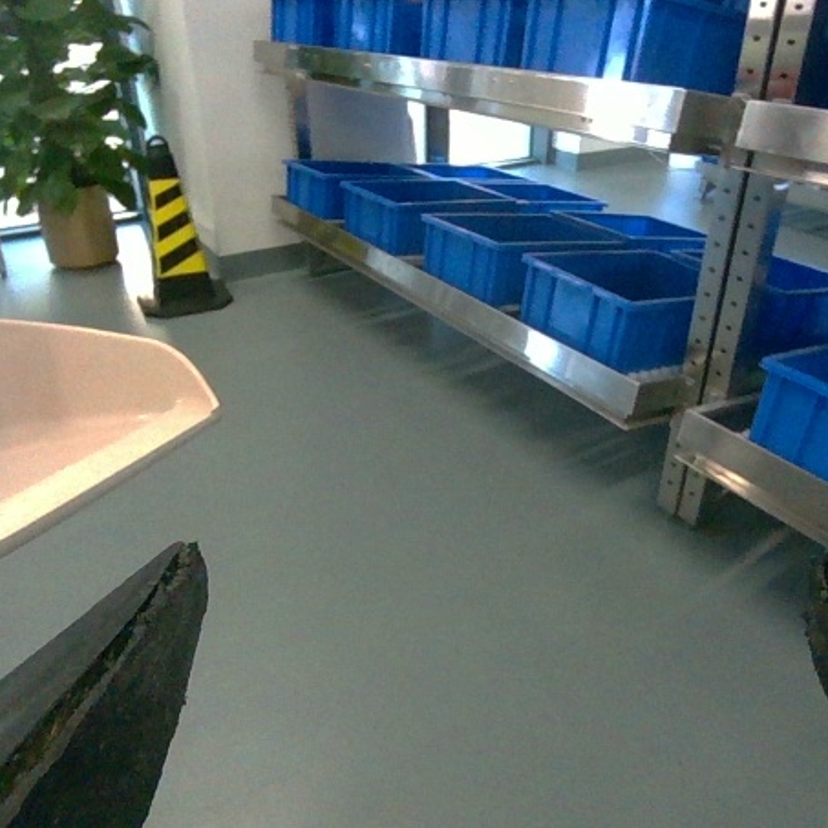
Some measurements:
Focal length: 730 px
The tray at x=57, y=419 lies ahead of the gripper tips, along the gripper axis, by 17.3cm.
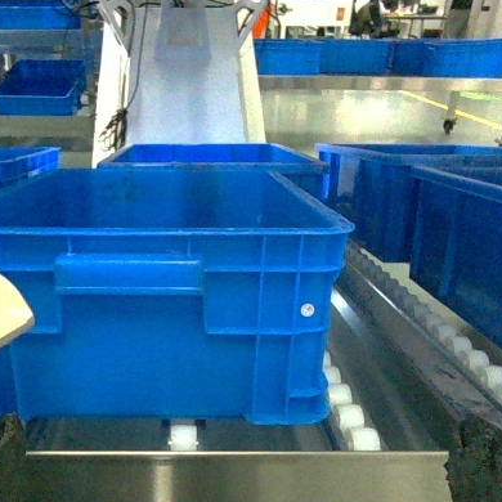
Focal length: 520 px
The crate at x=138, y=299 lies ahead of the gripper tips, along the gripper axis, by 25.8cm.
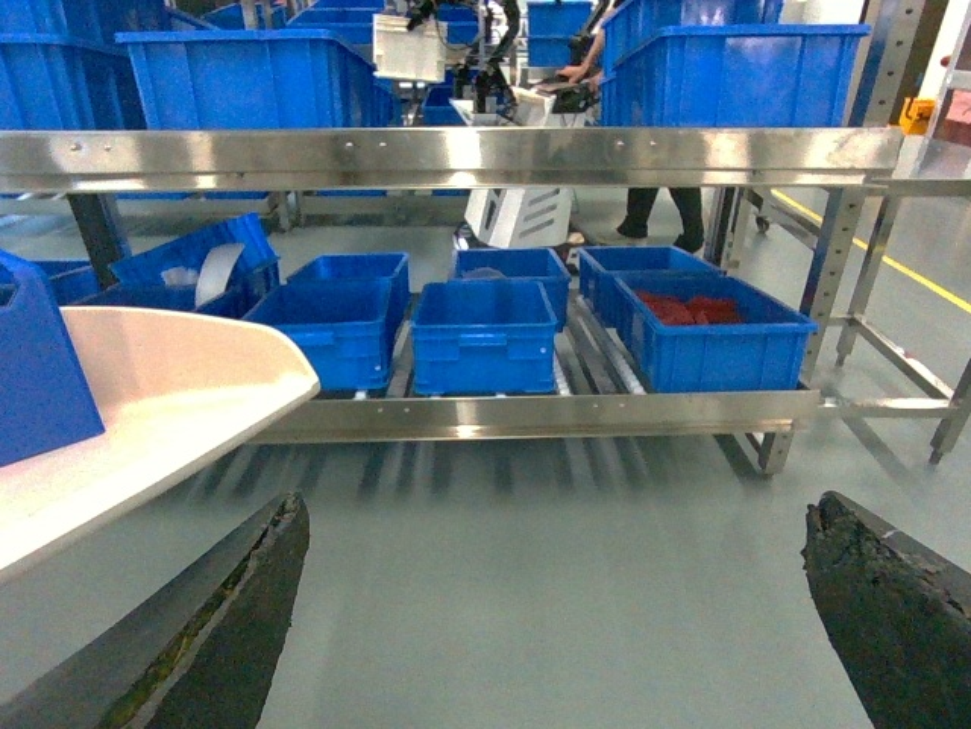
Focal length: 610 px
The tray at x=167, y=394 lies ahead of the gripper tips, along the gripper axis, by 17.2cm.
